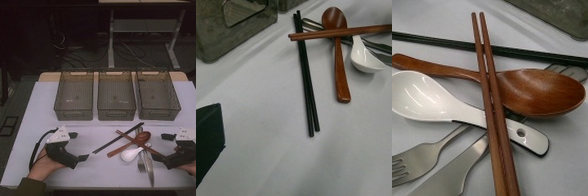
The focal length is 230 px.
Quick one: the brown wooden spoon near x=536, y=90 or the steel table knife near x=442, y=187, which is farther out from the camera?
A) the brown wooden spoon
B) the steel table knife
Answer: A) the brown wooden spoon
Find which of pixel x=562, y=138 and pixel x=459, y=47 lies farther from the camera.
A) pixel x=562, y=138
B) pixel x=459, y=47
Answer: B) pixel x=459, y=47
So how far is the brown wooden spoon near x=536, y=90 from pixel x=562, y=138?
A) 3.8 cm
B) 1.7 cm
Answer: A) 3.8 cm
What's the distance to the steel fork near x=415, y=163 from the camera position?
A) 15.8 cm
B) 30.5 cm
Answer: A) 15.8 cm
